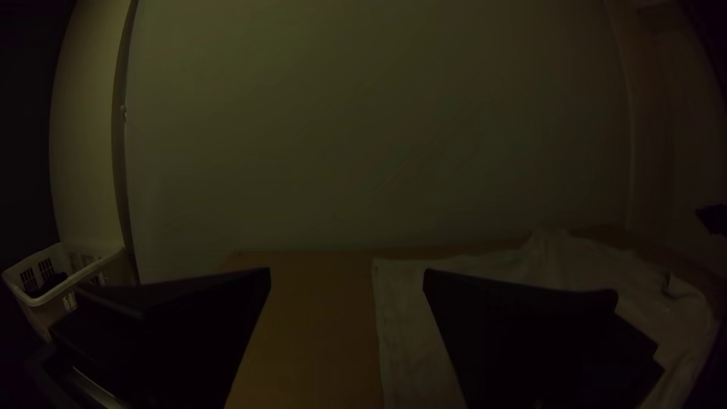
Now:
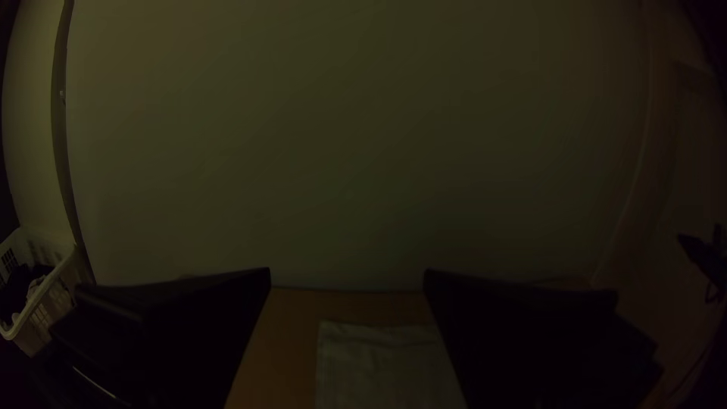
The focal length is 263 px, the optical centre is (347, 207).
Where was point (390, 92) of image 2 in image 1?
[394, 60]
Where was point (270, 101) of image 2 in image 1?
[310, 76]
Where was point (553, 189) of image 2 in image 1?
[551, 128]
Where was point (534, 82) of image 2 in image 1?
[502, 41]
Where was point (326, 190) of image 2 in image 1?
[360, 138]
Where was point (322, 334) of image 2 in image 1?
[373, 260]
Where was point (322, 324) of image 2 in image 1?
[371, 255]
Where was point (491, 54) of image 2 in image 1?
[461, 25]
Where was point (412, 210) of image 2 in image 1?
[433, 151]
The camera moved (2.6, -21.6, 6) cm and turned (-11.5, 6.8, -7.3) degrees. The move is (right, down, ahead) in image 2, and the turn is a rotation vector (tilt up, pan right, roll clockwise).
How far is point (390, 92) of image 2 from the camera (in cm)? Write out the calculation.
Match in image 1: (394, 60)
Lens distortion: too large to triangulate
Depth by eye ≈ 37.1 cm
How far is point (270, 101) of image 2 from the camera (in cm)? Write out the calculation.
Match in image 1: (310, 76)
Lens distortion: too large to triangulate
Depth by eye ≈ 35.9 cm
